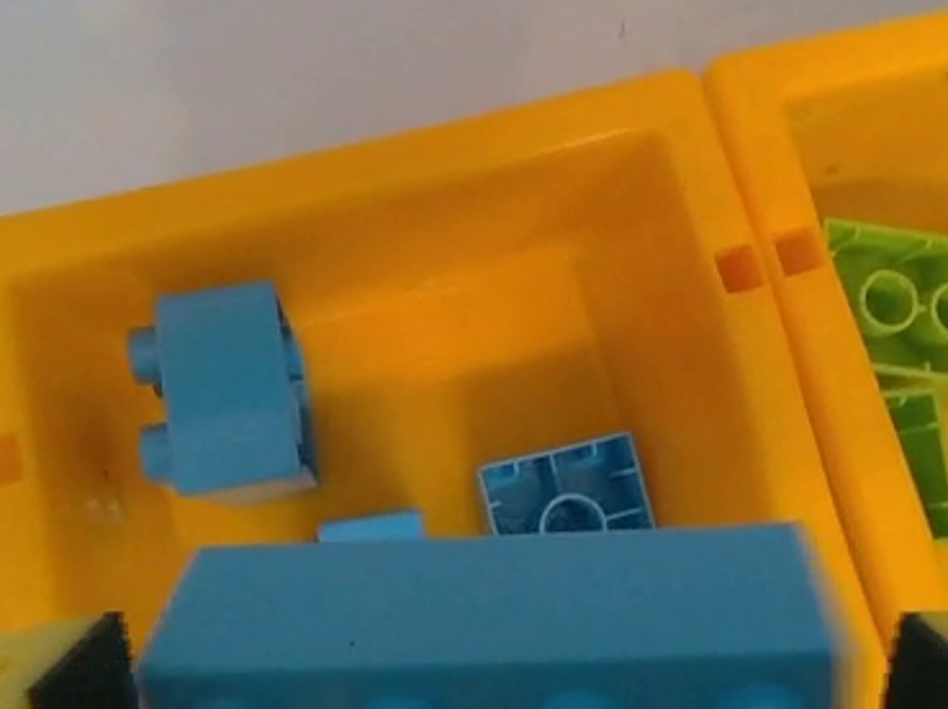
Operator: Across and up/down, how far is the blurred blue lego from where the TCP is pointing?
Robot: 0.2 cm left, 1.1 cm up
